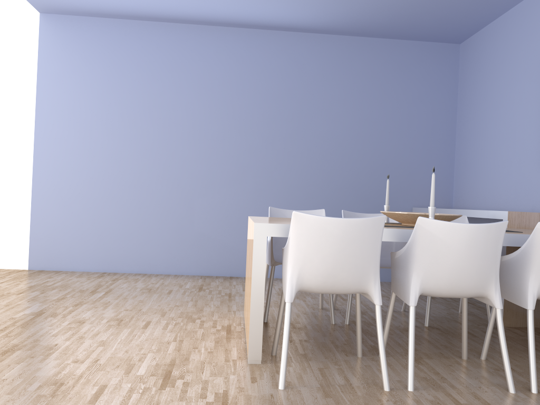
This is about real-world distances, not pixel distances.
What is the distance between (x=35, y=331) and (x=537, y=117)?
4011 millimetres

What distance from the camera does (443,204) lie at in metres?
5.25

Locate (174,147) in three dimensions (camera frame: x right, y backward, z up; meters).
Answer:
(-1.02, -5.02, 0.59)

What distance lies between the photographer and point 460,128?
203 inches

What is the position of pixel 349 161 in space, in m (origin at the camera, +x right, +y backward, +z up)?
(0.88, -5.16, 0.46)

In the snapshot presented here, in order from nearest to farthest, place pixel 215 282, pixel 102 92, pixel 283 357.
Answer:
pixel 283 357
pixel 215 282
pixel 102 92

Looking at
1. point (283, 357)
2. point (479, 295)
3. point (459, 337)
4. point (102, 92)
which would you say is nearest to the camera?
point (283, 357)

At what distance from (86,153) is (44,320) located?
239cm

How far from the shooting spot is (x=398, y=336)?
118 inches

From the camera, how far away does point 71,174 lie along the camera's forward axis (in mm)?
4938

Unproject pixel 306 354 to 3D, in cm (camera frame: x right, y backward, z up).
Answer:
(20, -258, -84)

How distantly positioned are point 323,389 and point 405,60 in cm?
414

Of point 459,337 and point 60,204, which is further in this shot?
point 60,204

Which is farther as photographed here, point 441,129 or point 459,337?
point 441,129

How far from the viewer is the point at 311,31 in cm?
509

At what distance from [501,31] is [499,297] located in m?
3.19

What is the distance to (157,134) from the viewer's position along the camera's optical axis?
16.4ft

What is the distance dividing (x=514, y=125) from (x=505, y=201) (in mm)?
675

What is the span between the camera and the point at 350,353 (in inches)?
103

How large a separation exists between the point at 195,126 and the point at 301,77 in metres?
1.27

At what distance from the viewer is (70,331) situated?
9.13ft

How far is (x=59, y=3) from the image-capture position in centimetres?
465
